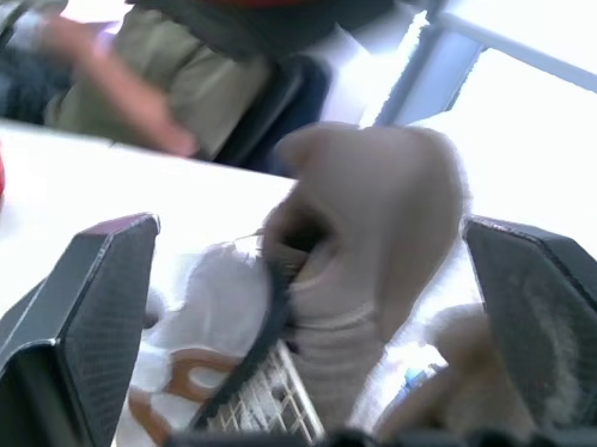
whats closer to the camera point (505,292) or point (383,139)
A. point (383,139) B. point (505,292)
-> B
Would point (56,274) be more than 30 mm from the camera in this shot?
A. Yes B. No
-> A
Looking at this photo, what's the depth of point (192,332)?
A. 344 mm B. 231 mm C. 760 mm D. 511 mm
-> B
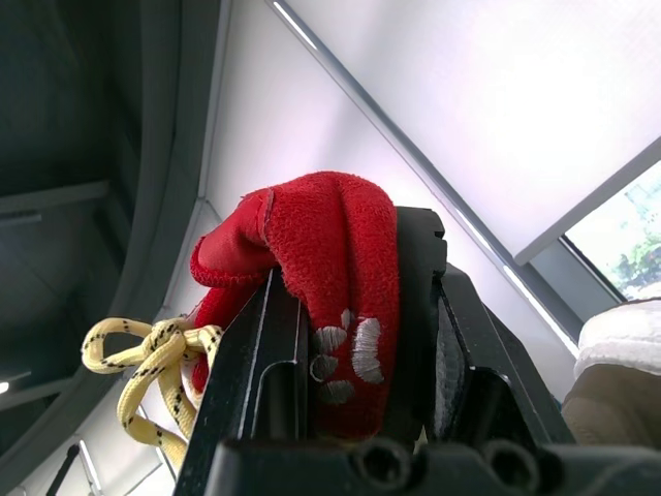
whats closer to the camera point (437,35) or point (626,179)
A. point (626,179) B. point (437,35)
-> A
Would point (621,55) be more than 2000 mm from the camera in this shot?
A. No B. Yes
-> A
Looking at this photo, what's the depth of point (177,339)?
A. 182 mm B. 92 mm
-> B
